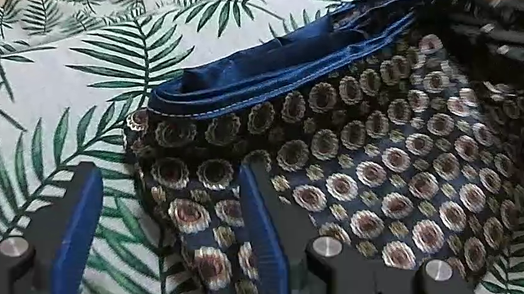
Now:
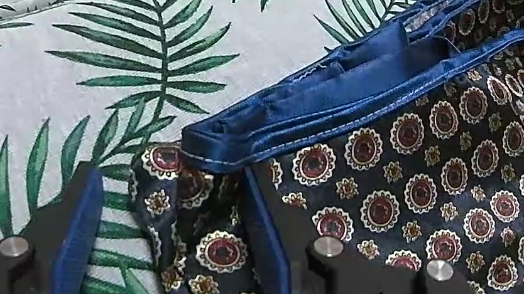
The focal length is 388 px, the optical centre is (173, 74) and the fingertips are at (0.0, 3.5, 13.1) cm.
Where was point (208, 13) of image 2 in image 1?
[178, 40]
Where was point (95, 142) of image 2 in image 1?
[99, 122]
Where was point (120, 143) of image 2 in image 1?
[115, 122]
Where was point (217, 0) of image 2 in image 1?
[185, 31]
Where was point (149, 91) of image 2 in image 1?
[135, 90]
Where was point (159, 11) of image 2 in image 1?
[144, 39]
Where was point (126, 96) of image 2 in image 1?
[120, 93]
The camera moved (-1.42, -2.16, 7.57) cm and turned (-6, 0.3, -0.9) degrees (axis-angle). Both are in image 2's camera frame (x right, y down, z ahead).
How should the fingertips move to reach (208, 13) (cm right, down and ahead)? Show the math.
In image 1: (178, 40)
Lens distortion: small
Corrected for the turn = (178, 40) rotated by (6, -0.3, 0.9) degrees = (177, -1)
Disparity in x = 177 - 208 = -31 px
Pixels from centre = 177 - 173 = 4 px
Depth = (focal length × move right - pixels from centre × move ahead) / disparity = (388 × (-1.42) - 4 × 7.57) / (-31) = (-550.96 - 30.28) / (-31) = -581.24 / (-31) = 18.7 cm
Right of the camera = (x - centre x) × depth / focal length = (208 - 173) × 18.7 / 388 = 1.7 cm
Down from the camera = (y - centre y) × depth / focal length = (13 - 74) × 18.7 / 388 = -2.9 cm
Offset = (right, down, depth) - fingertips = (1.7, -2.9, 18.7) - (0.0, 3.5, 13.1) = (1.7, -6.4, 5.6) cm
Between the fingers? no
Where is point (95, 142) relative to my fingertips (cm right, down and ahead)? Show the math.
In image 1: (99, 122)
Lens distortion: small
Corrected for the turn = (99, 122) rotated by (6, -0.3, 0.9) degrees = (97, 80)
Disparity in y = 80 - 142 = -62 px
Pixels from centre = 80 - 74 = 6 px
Depth = (focal length × move down - pixels from centre × move ahead) / disparity = (388 × (-2.16) - 6 × 7.57) / (-62) = (-838.08 - 45.42) / (-62) = -883.5 / (-62) = 14.2 cm
Right of the camera = (x - centre x) × depth / focal length = (95 - 173) × 14.2 / 388 = -2.9 cm
Down from the camera = (y - centre y) × depth / focal length = (142 - 74) × 14.2 / 388 = 2.5 cm
Offset = (right, down, depth) - fingertips = (-2.9, 2.5, 14.2) - (0.0, 3.5, 13.1) = (-2.9, -1.0, 1.1) cm
Between the fingers? maybe
